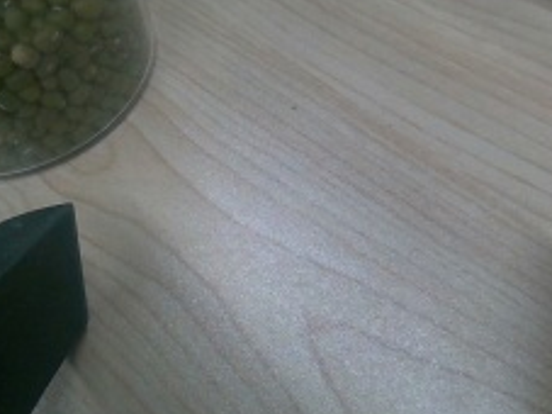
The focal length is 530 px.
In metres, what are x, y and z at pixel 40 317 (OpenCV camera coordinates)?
(-0.031, 0.015, 0.071)

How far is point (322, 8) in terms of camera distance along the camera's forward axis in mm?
122

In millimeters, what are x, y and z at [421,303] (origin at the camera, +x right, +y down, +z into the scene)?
(25, 17, 92)

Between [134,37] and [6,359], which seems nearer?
[6,359]

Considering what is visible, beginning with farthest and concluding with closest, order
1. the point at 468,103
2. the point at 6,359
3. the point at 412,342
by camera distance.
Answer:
the point at 468,103 → the point at 412,342 → the point at 6,359

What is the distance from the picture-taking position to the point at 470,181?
0.334 feet

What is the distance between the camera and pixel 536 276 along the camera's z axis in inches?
3.68

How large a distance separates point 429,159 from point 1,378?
81mm

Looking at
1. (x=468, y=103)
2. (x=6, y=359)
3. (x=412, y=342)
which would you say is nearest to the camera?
(x=6, y=359)

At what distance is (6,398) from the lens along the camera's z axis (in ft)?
0.208

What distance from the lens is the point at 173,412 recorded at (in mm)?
86

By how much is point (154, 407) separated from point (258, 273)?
0.028 m

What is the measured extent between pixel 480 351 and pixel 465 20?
0.075 m

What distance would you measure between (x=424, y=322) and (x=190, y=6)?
0.088 metres

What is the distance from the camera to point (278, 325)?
3.60 inches

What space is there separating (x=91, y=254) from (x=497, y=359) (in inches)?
2.89

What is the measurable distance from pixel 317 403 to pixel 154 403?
0.026 metres

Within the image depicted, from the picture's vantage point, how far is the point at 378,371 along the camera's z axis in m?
0.088

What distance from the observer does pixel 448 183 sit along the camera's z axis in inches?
4.01

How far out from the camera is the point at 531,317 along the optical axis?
0.090 meters

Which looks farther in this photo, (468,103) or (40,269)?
(468,103)

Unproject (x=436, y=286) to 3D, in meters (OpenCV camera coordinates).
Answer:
(0.028, 0.014, 0.093)
